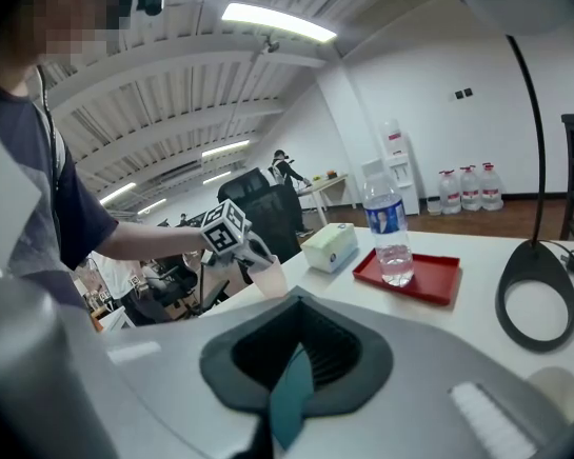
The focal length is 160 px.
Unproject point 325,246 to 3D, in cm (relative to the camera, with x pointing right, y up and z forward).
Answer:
(9.3, -4.2, 37.1)

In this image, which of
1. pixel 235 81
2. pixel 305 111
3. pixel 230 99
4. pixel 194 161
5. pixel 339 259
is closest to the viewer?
pixel 339 259

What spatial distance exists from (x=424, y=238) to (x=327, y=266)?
0.864ft

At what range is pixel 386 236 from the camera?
21.9cm

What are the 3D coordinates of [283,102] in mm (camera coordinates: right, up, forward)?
(-126, 2860, 2974)

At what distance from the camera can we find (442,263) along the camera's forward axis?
0.221 metres

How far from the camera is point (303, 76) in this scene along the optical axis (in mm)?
2270

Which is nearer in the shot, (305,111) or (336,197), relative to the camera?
(305,111)

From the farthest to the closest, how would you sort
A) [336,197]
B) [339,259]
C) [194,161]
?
[194,161] > [336,197] > [339,259]

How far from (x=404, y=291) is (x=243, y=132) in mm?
4887

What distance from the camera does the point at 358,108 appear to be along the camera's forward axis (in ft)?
6.006

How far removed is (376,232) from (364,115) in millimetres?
2560

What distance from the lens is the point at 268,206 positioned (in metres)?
0.946

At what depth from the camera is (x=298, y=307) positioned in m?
0.102

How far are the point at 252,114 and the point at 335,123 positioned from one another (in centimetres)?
173.7

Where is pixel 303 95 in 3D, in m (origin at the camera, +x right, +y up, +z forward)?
(0.284, 2.663, 2.525)

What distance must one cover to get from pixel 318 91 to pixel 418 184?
7.837 feet

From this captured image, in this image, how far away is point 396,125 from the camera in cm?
148.7

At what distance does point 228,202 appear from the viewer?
32.7 cm

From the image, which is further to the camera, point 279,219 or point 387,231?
point 279,219

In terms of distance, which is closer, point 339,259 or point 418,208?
point 339,259

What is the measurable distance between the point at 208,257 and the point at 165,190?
5.284 metres

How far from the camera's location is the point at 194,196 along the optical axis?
14.628 ft
